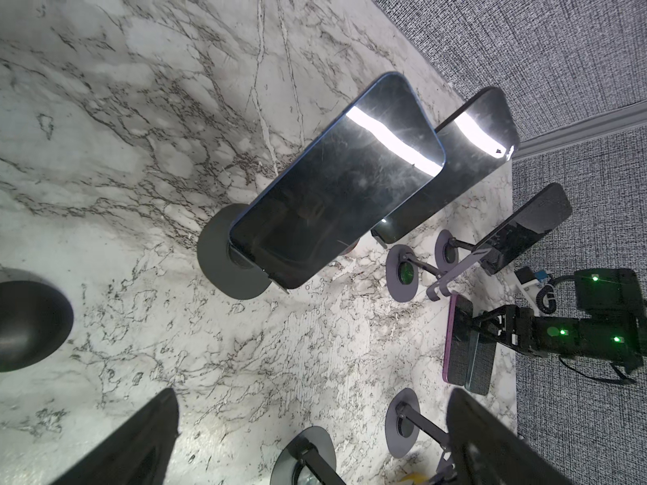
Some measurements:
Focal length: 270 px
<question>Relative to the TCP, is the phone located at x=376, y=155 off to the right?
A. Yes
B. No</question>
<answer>A</answer>
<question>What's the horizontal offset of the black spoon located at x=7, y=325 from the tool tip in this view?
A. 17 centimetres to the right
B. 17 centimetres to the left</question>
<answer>B</answer>
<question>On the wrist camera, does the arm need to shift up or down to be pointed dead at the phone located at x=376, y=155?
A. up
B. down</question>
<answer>A</answer>
